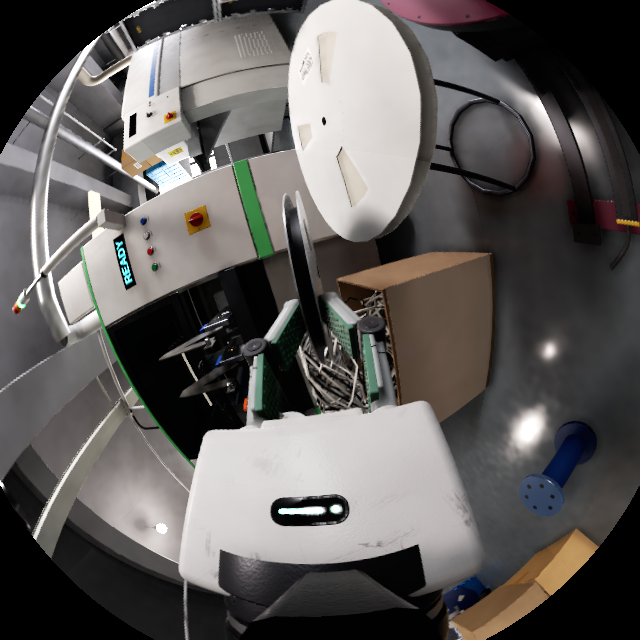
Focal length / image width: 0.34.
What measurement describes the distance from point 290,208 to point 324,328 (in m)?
0.12

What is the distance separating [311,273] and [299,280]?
22 millimetres

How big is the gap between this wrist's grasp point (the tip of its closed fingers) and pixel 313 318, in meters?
0.005

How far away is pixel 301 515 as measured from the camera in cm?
3.6

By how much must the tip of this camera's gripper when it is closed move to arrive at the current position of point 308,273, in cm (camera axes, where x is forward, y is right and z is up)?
(-0.8, -0.4, 3.0)

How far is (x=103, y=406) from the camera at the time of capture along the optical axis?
1.39 meters

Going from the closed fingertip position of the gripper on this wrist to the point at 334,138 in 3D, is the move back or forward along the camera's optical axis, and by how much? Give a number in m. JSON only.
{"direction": "forward", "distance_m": 0.028}

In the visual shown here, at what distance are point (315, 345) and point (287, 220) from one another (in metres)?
0.10

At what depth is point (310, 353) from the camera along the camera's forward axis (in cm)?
52.5

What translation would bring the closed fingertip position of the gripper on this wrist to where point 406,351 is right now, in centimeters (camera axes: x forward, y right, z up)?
(31.6, 20.6, -7.6)

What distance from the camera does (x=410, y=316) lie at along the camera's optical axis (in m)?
0.45

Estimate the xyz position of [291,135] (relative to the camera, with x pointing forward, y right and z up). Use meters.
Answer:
(1.702, -0.302, 1.955)

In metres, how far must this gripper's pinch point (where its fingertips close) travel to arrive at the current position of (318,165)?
0.24

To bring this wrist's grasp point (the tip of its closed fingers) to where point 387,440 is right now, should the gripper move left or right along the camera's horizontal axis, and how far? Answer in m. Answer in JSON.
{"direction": "right", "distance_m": 0.022}

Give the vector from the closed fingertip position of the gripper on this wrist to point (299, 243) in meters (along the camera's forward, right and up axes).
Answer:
(-0.008, -0.010, 0.053)

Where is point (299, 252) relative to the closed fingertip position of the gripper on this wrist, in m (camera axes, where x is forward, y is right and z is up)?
(-0.009, -0.010, 0.045)

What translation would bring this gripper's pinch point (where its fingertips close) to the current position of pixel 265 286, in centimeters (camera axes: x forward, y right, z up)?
(67.4, -21.1, 13.0)

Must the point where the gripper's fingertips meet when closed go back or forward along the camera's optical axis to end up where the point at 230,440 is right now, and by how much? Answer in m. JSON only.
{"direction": "back", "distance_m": 0.101}

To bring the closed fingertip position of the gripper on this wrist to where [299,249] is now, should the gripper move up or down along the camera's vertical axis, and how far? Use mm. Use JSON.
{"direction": "up", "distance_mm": 48}

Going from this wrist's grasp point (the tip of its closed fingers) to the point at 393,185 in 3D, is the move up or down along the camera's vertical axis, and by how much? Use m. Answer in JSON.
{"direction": "up", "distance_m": 0.104}
